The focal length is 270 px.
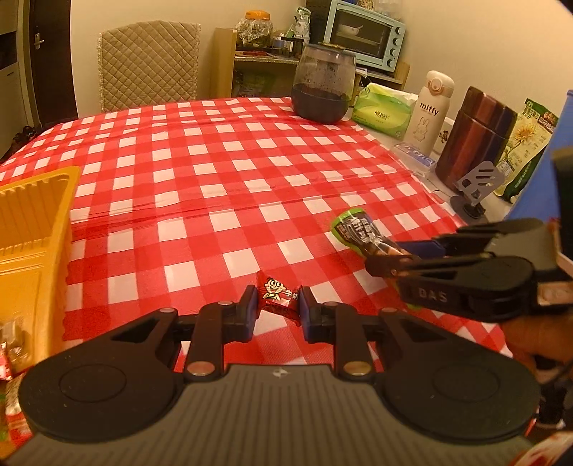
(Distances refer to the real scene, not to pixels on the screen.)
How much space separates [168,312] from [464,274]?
0.150 metres

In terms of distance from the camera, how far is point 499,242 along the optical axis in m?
0.144

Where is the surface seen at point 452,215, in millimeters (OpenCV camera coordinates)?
(267, -16, 349)

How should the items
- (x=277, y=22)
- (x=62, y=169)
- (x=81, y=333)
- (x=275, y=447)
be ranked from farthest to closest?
(x=277, y=22) → (x=62, y=169) → (x=81, y=333) → (x=275, y=447)

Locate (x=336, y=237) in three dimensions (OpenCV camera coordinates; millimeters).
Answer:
(58, 11, 263)

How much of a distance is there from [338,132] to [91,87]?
1247 mm

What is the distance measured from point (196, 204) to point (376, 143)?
14.35 inches

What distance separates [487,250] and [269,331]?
0.172 metres

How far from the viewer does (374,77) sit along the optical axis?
1172 mm

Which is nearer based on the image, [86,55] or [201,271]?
[201,271]

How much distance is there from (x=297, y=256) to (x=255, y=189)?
110mm

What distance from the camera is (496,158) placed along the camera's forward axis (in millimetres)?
358

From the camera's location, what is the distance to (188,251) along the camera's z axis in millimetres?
239

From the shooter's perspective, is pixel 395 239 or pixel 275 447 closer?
pixel 275 447

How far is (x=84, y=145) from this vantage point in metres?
0.352

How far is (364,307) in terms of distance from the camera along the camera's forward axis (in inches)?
8.78

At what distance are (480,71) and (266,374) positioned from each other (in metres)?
1.248

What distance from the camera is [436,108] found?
41.3 cm

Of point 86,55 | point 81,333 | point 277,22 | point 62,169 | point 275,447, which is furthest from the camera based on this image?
point 277,22

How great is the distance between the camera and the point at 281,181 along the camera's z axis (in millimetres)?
342

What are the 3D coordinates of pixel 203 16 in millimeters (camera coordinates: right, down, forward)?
(-359, -992, 939)

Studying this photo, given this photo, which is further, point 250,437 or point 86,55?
point 86,55

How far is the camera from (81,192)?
27.3 cm
